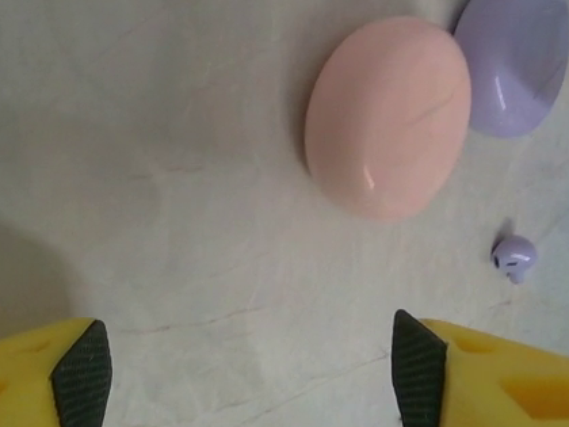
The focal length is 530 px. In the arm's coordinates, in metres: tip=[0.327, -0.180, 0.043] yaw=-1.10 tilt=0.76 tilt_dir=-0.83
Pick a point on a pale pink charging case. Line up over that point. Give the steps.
Pale pink charging case: pixel (389, 102)
Spot straight below the gripper: (172, 292)
Error right in the image ~ 0.043 m
Error up in the image ~ 0.038 m
Image right, in the arm's axes = (cos(yaw), sin(yaw)) = (cos(-1.10), sin(-1.10)) = (0.454, -0.891)
Image up, in the arm's axes = (-sin(yaw), cos(yaw)) = (0.891, 0.454)
Move = error right * image right + error up * image up = 0.043 * (0.454, -0.891) + 0.038 * (0.891, 0.454) = (0.053, -0.021) m
New position = tip + move = (0.327, -0.180) + (0.053, -0.021) = (0.380, -0.201) m
Length of the move = sqrt(0.053**2 + (-0.021)**2) = 0.057 m
Lined up before moving (within 0.02 m)? 0.057 >= 0.02, so no
